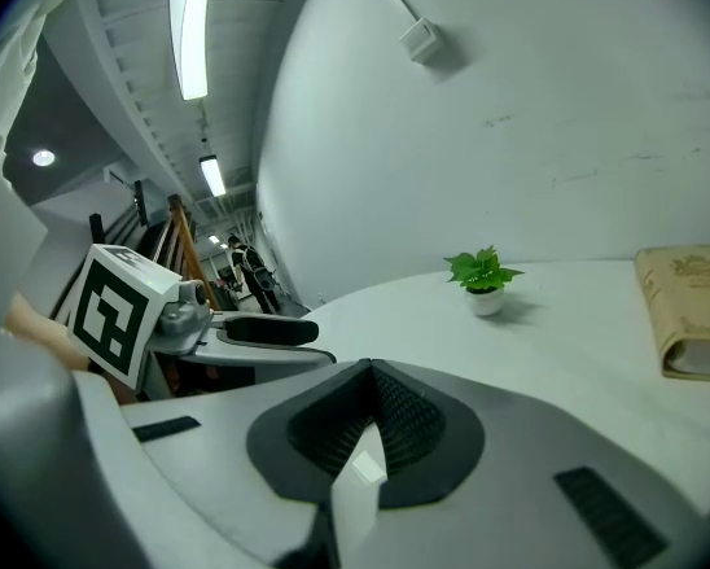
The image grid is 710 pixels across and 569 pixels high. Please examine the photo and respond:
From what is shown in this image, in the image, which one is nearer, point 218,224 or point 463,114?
point 463,114

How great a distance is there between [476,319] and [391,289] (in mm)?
285

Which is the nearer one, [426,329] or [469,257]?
[469,257]

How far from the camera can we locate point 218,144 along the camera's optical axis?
197.0 centimetres

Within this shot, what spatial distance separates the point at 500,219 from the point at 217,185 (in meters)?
3.498

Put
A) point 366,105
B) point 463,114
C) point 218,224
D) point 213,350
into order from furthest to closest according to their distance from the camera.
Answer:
point 218,224
point 366,105
point 463,114
point 213,350

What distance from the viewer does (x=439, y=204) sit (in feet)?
1.587

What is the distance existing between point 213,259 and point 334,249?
4.617 m

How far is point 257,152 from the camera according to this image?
2.116 meters

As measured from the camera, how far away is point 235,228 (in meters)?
4.407

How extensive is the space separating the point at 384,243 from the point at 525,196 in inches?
21.23

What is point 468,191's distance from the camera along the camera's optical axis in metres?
0.396

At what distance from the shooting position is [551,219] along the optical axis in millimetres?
268

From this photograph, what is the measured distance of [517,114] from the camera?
22.2 cm

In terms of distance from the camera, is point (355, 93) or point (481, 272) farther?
point (355, 93)

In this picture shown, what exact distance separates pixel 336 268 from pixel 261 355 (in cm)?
124.8

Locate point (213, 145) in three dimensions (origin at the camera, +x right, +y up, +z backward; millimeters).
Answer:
(-1915, 1757, -1934)

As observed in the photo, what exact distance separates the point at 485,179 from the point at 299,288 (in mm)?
2830

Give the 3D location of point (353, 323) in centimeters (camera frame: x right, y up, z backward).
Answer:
(-0.5, -8.9, -44.6)

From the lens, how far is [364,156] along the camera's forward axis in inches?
25.22

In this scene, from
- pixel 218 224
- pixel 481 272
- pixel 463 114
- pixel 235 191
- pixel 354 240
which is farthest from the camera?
pixel 218 224

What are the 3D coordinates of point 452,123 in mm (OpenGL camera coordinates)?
(225, 377, -340)

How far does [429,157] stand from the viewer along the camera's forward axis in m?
0.439
